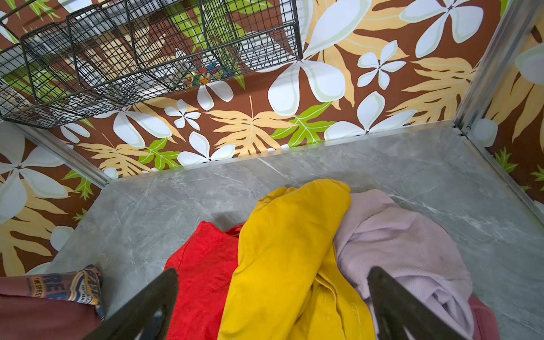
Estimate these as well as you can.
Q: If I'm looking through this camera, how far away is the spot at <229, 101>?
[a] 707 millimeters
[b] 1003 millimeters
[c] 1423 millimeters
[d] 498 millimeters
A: d
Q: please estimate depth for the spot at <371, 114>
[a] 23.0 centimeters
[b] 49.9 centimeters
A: b
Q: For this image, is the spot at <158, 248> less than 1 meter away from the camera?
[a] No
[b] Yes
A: b
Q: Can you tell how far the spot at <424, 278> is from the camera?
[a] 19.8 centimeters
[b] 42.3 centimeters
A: a
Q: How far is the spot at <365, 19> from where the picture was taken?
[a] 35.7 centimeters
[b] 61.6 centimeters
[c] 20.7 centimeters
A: a
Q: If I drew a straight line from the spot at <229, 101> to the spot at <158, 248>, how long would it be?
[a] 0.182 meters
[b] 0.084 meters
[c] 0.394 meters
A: c
